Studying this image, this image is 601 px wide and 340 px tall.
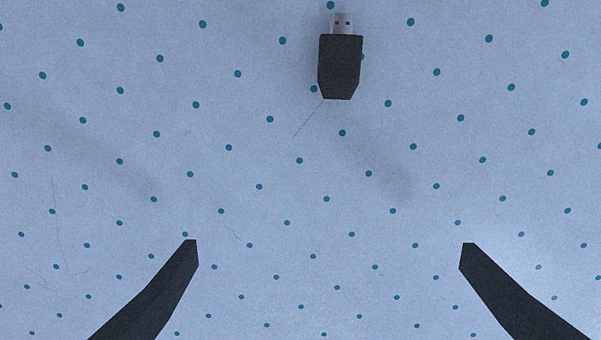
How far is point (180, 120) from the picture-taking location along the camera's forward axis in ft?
0.412

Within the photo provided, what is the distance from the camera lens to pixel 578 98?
4.76 inches

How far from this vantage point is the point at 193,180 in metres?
0.134

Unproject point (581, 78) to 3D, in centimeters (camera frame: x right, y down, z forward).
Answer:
(10.4, -3.4, 11.8)

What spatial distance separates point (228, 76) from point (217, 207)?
5.5cm

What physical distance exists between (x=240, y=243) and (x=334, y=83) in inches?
3.15

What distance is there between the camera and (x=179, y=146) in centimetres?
12.9

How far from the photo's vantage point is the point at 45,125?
5.00 inches

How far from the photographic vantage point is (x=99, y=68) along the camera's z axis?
0.393 ft

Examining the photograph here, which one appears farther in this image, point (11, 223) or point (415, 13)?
point (11, 223)

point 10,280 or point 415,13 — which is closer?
point 415,13

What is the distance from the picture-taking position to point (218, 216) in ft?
0.457

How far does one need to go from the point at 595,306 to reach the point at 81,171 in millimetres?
240

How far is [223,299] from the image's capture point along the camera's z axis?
15.4 cm

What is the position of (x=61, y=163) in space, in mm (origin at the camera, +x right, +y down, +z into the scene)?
(-99, -2, 132)

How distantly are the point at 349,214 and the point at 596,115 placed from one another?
102mm
